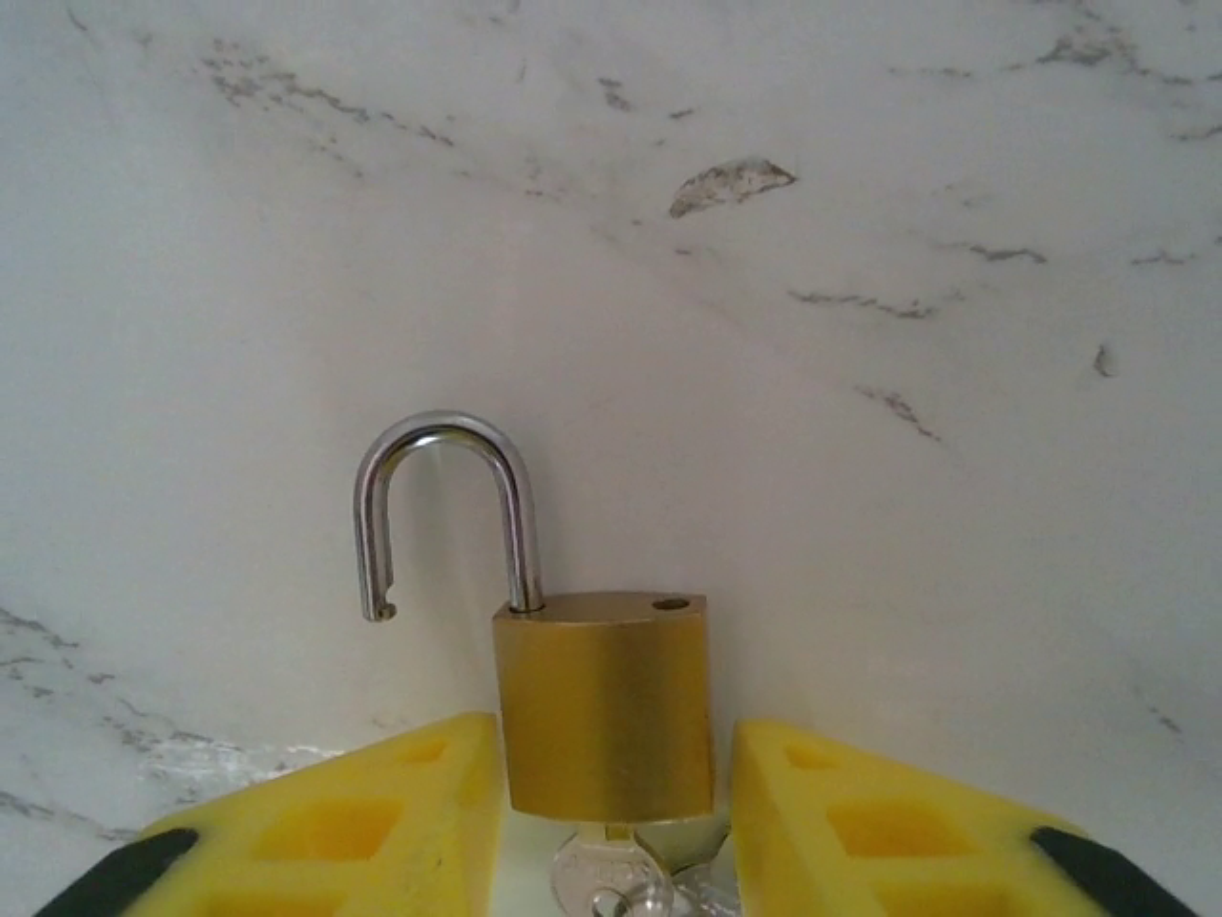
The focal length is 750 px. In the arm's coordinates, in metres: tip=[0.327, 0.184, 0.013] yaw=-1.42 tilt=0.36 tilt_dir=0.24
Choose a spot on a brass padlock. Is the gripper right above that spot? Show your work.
Brass padlock: at (606, 698)
Where the gripper would land: (615, 755)
Error right in the picture ≈ 0.000 m
Error up in the picture ≈ 0.010 m
Picture right, in the arm's axes = (cos(yaw), sin(yaw)) = (cos(-1.42), sin(-1.42)) = (0.150, -0.989)
Picture up, in the arm's axes = (-sin(yaw), cos(yaw)) = (0.989, 0.150)
Move = error right × picture right + error up × picture up = 0.000 × (0.150, -0.989) + 0.010 × (0.989, 0.150) = (0.010, 0.002) m
Goal = tip + move = (0.327, 0.184) + (0.010, 0.002) = (0.337, 0.186) m
Length of the move = √(0.010² + 0.002²) = 0.010 m
Lined up (within 0.02 m)? 0.010 < 0.02, so yes
